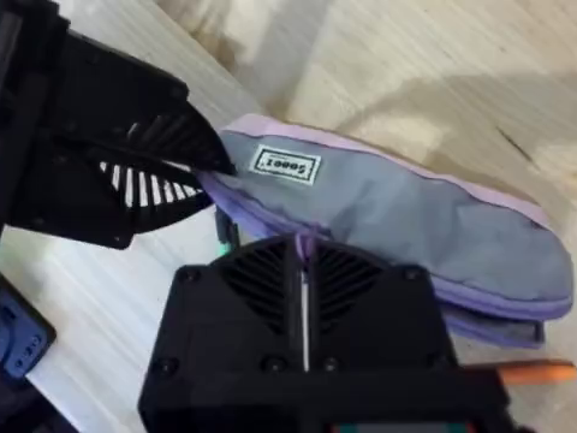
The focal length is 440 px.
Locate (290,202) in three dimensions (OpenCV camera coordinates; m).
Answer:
(0.001, -0.007, 0.226)

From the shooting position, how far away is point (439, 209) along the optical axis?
22.9 cm

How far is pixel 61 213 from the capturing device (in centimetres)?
19.4

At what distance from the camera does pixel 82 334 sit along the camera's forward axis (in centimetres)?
40.4

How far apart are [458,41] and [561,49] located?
57 millimetres

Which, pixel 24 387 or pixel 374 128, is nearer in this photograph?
pixel 374 128

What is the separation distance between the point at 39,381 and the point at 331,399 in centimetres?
43.4

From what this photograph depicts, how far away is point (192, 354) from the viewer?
128 millimetres

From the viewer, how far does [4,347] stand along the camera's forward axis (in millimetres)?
419

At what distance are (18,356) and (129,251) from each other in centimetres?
16.4

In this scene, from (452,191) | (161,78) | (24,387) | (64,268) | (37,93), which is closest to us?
(37,93)

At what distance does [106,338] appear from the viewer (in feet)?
1.302

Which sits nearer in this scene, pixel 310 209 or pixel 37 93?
pixel 37 93

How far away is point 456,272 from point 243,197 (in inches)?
4.32

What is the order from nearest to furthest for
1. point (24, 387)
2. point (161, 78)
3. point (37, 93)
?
point (37, 93) → point (161, 78) → point (24, 387)

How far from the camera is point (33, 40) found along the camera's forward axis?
0.162 metres

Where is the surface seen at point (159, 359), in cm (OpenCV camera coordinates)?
(-3.7, 4.1, 12.7)

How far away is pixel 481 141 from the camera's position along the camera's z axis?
0.893 ft

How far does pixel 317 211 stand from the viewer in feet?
0.743

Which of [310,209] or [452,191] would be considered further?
[452,191]

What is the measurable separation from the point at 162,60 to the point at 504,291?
27.1 centimetres

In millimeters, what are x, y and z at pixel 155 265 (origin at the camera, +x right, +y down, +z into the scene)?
(-109, 40, 364)

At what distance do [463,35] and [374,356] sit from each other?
0.720ft
